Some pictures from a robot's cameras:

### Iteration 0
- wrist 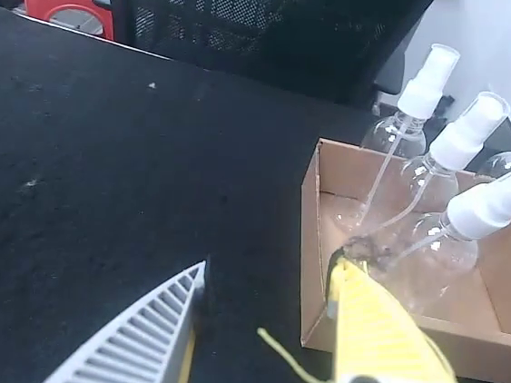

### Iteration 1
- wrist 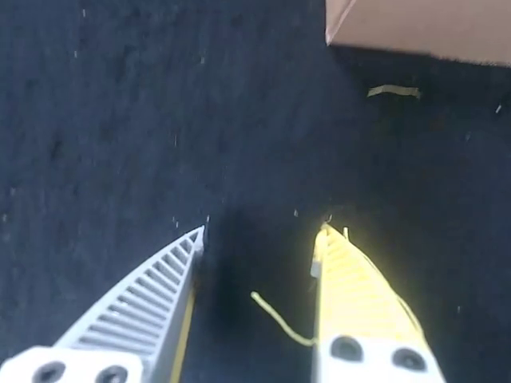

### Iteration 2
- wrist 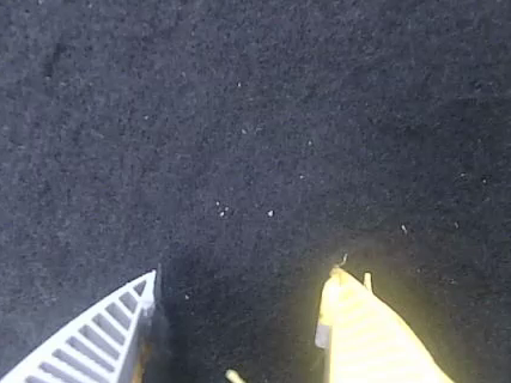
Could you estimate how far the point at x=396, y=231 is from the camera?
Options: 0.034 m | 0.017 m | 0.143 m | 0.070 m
0.143 m
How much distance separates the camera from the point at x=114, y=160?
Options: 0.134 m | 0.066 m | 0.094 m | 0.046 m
0.134 m
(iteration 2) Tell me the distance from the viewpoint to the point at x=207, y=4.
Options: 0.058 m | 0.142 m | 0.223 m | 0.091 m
0.142 m
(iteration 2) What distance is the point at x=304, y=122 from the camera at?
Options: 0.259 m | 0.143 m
0.143 m
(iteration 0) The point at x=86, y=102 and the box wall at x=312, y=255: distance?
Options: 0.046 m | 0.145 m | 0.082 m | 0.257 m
0.257 m
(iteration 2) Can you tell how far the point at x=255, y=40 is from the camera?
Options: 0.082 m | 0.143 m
0.143 m
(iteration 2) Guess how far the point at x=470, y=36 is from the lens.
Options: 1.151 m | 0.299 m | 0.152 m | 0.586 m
0.152 m
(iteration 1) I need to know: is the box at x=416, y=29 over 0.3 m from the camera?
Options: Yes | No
No
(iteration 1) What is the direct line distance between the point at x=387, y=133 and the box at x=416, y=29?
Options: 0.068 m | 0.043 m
0.043 m
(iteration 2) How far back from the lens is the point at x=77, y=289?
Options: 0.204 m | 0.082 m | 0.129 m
0.129 m
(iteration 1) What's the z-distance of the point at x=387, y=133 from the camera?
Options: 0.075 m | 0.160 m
0.160 m
